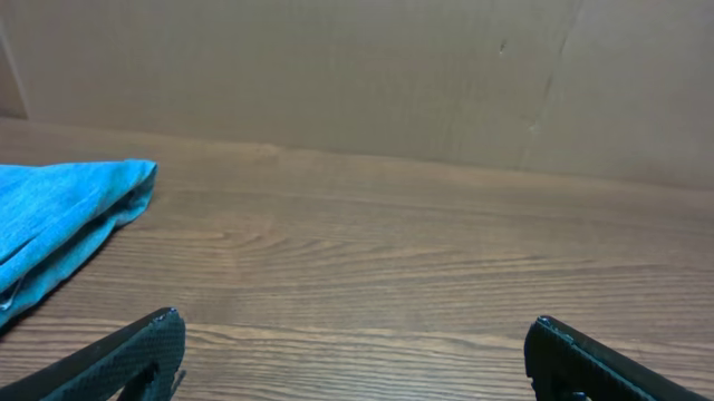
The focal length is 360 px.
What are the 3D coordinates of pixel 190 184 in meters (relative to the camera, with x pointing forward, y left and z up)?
(0.463, 0.217, 0.022)

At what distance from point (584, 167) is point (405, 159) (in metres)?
0.347

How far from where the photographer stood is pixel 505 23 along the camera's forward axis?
543 millimetres

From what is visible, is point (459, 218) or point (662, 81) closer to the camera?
point (459, 218)

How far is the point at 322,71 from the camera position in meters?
0.555

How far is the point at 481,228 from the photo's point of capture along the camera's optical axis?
466 mm

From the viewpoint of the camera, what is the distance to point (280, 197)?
46.6 centimetres

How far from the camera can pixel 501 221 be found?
1.611 feet

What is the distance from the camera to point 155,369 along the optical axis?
0.272ft

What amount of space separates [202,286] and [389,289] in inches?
6.71

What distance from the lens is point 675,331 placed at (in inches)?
13.84

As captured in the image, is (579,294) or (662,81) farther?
(662,81)

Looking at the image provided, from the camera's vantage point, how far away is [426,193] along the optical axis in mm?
533

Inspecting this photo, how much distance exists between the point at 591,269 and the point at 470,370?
24.1 cm

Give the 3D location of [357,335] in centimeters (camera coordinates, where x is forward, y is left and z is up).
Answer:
(29.5, 0.1, -11.0)

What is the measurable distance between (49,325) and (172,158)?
29.8 cm

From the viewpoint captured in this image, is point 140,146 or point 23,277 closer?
point 23,277

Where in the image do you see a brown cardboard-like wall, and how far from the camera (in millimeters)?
(334,67), 552 millimeters
